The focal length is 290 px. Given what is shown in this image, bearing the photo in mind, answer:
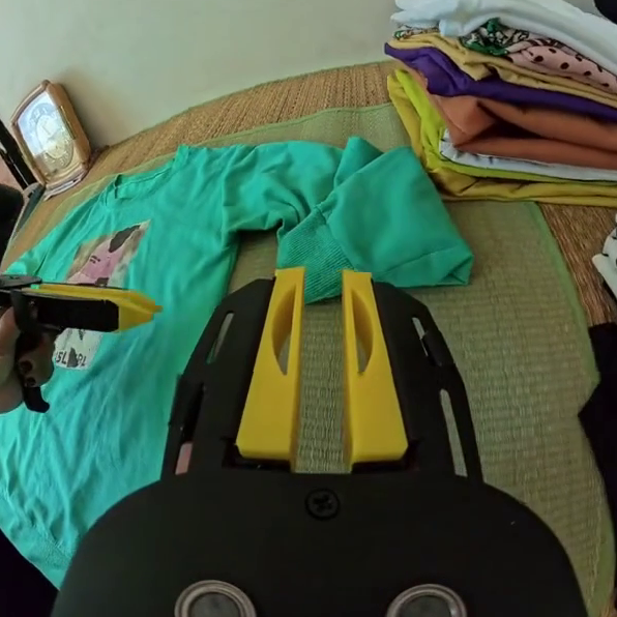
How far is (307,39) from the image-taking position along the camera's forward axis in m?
0.543

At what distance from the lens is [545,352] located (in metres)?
0.194

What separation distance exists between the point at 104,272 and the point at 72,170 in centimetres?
79.6

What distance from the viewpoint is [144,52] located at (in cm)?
55.8

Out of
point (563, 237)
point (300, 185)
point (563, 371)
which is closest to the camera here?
point (563, 371)

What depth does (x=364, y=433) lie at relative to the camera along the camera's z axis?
2.56 inches

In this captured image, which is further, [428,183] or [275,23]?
[275,23]

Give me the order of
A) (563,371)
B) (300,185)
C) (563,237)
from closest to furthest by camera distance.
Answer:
(563,371)
(563,237)
(300,185)

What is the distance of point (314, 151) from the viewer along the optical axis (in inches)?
15.45

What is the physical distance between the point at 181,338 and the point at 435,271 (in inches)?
10.68

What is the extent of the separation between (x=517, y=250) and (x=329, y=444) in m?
0.256

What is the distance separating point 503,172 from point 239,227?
324 millimetres

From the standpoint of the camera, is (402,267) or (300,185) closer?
(402,267)

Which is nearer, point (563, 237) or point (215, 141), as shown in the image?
point (563, 237)

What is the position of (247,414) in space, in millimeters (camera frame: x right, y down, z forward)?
(-15, 26, 69)

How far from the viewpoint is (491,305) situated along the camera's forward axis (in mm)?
228

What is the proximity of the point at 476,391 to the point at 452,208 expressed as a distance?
203 millimetres

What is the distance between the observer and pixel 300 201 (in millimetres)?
351

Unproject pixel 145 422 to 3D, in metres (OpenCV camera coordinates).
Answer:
(-0.172, 0.123, 0.270)

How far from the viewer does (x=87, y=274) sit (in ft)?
1.476

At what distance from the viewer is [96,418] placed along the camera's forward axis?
288mm

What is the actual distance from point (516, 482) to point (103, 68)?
1.269m

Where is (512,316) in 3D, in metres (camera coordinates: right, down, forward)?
(0.179, 0.010, 0.217)
